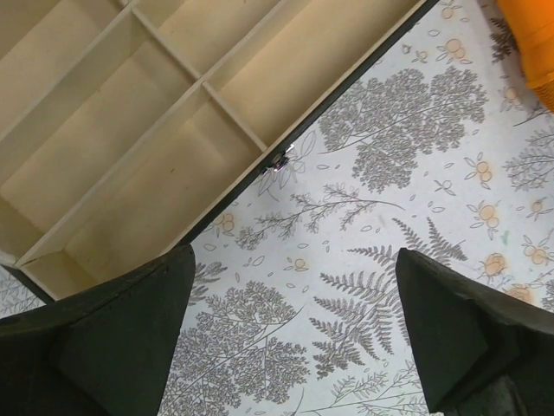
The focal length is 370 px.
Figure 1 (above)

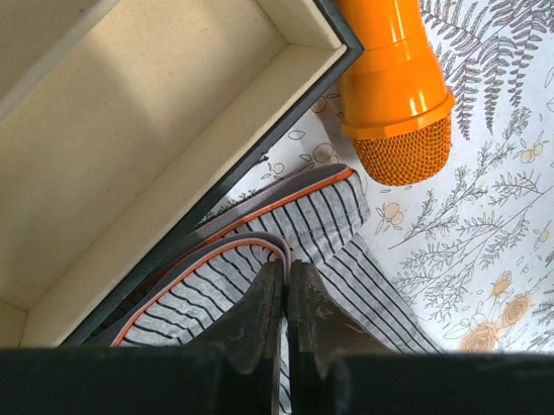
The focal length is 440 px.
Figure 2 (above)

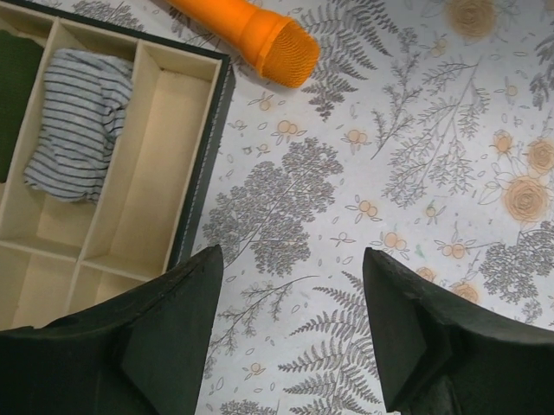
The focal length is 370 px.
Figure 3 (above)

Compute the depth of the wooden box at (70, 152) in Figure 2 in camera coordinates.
Looks like 0.171 meters.

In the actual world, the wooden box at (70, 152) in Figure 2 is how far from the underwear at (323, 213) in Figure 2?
It's about 0.111 meters.

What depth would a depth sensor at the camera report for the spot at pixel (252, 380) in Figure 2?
The spot at pixel (252, 380) in Figure 2 sits about 0.044 meters away.

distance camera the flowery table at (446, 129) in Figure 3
Around 0.318 meters.

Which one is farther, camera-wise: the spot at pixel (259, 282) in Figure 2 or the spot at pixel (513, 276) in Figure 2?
Farther: the spot at pixel (513, 276) in Figure 2

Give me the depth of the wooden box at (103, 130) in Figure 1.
Depth: 0.272 meters.

